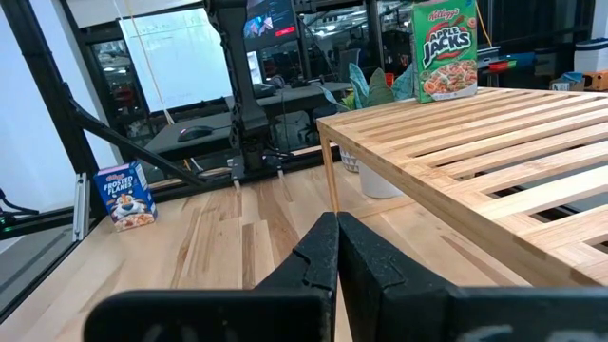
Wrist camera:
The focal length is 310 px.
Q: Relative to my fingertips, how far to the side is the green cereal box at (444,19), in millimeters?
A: Right 156 millimeters.
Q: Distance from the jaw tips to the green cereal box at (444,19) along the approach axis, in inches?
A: Approximately 13.0 inches.
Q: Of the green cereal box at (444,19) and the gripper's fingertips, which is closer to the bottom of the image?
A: The gripper's fingertips.
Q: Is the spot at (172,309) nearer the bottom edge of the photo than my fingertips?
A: Yes.
